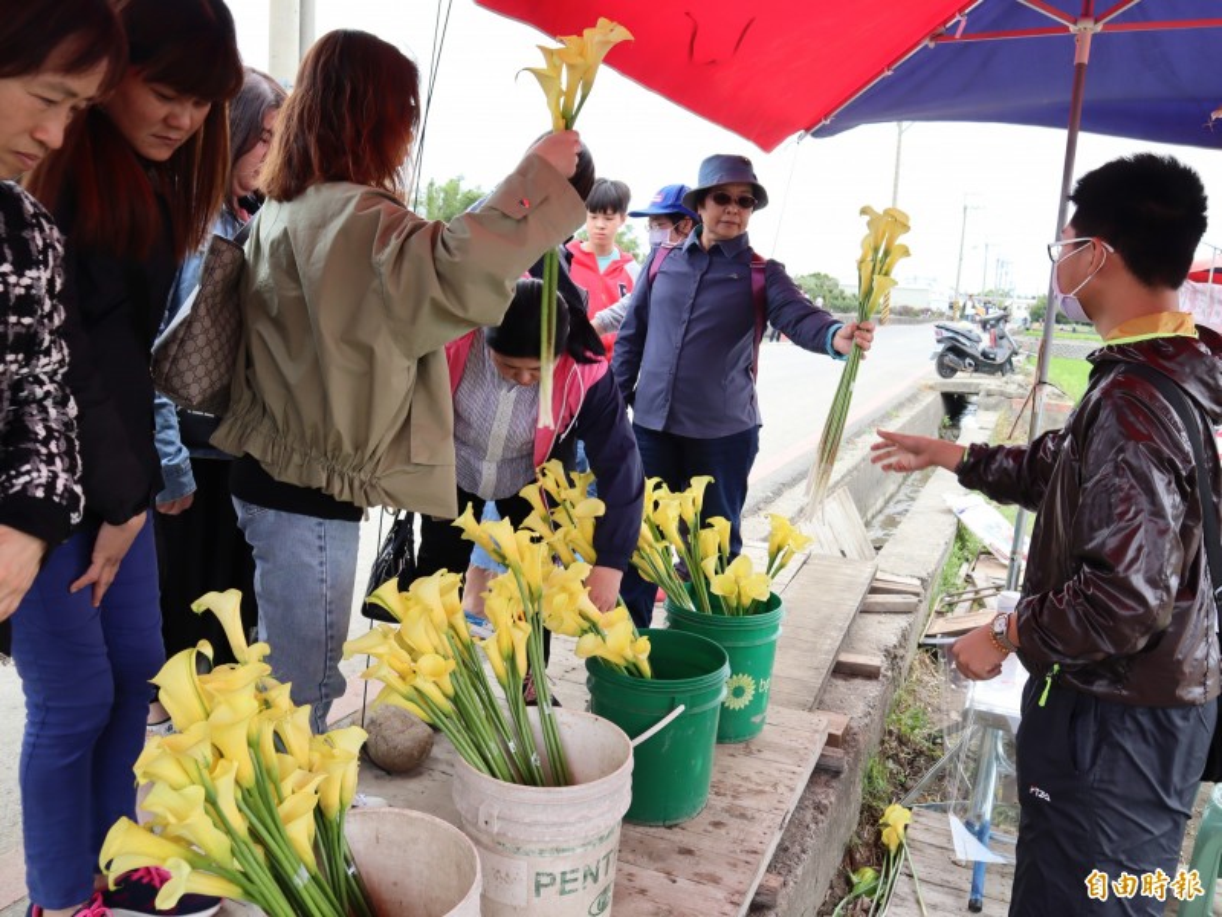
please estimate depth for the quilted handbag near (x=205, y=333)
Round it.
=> about 2.09m
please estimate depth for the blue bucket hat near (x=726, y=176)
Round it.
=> about 3.39m
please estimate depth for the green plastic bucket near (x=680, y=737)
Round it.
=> about 2.29m
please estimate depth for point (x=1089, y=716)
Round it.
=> about 2.16m
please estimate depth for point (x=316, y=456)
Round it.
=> about 2.07m
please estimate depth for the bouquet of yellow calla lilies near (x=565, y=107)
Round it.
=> about 2.01m
